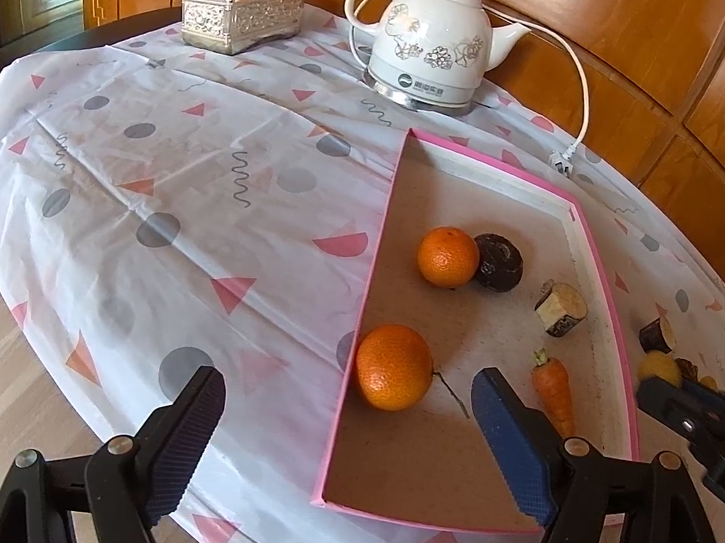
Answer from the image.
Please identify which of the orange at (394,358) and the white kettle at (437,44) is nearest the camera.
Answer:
I'd say the orange.
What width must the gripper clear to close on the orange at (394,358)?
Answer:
About 3.4 cm.
